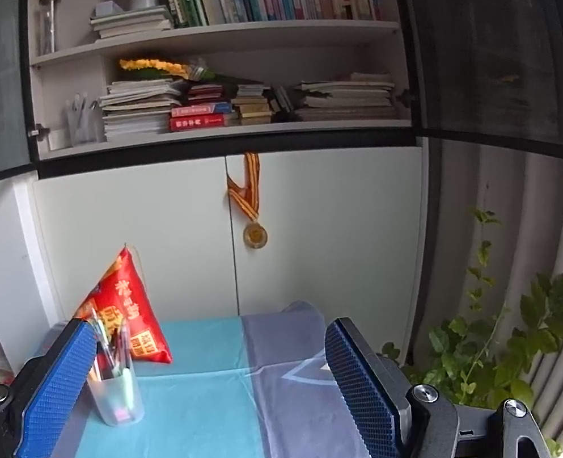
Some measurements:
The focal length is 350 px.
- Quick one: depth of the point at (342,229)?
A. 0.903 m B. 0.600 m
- A
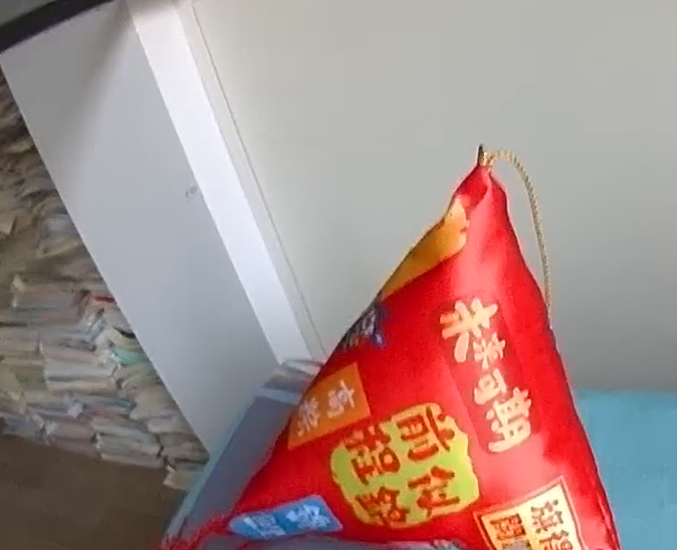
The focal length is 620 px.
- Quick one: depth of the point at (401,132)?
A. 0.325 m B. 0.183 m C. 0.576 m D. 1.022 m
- C
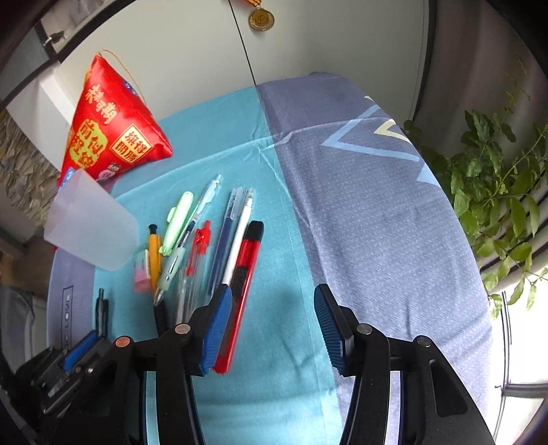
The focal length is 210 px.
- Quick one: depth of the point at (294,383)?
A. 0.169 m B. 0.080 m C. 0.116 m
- C
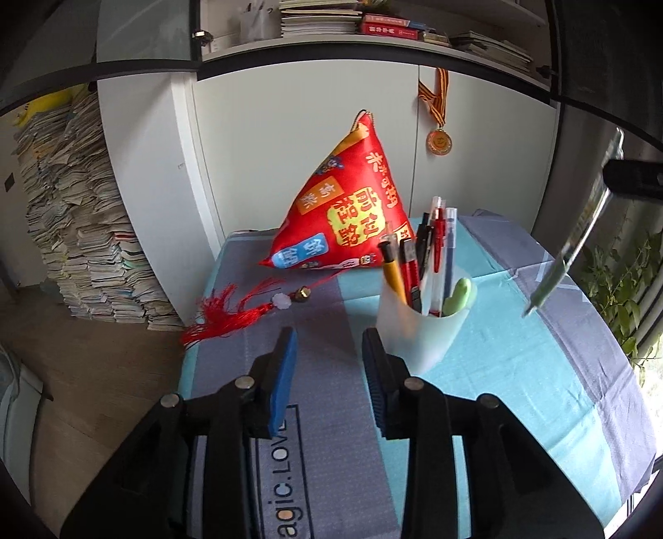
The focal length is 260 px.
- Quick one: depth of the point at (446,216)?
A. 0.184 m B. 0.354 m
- A
